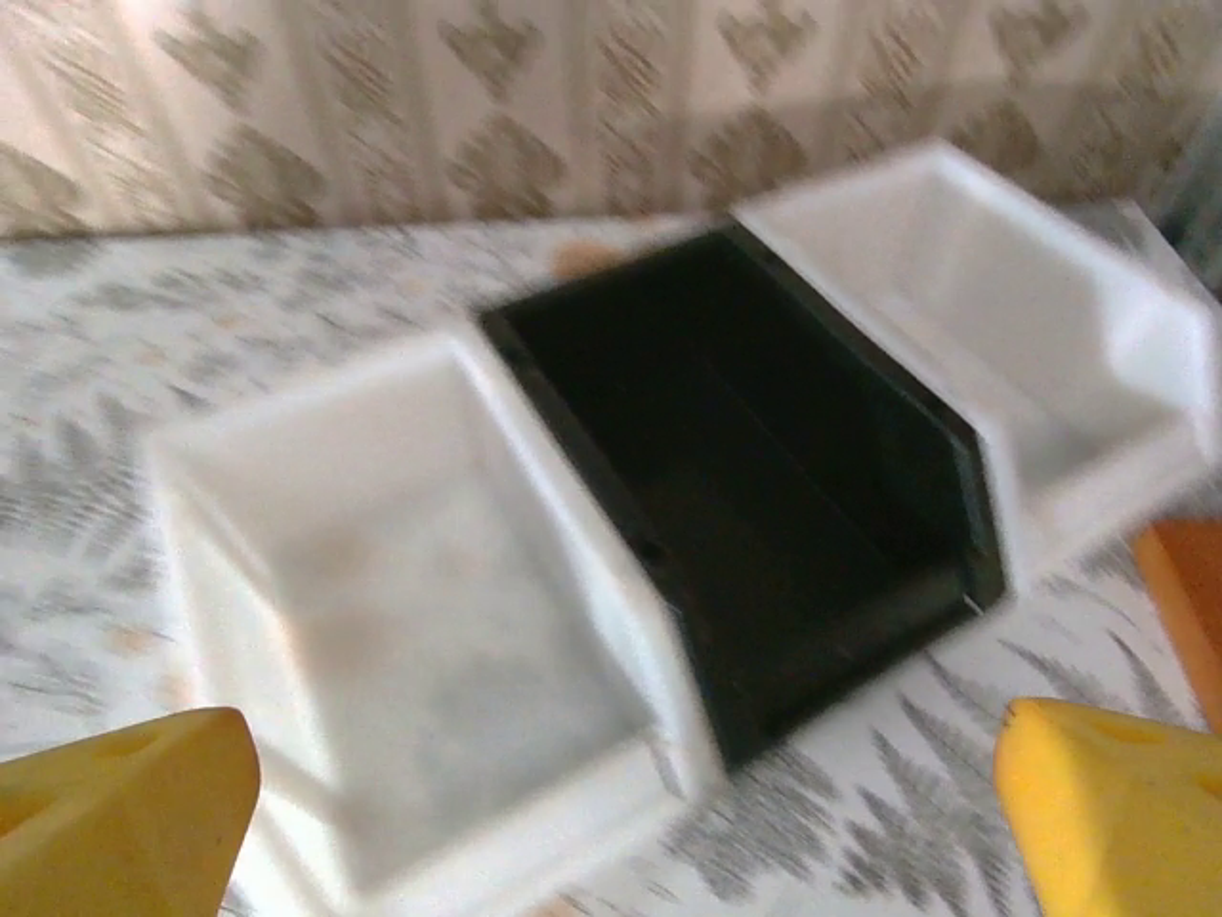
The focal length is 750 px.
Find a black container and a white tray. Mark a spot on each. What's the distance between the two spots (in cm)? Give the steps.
Black container: at (795, 491), depth: about 32.1 cm
White tray: at (447, 654), depth: about 27.9 cm
Gap across the image: about 15.2 cm
Depth gap = 32.1 - 27.9 = 4.2 cm
Distance = sqrt(gap across the image^2 + depth gap^2) = sqrt(15.2^2 + 4.2^2) = 15.8 cm
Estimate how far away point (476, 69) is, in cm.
38.7
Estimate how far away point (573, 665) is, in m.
0.277
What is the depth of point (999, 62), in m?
0.398
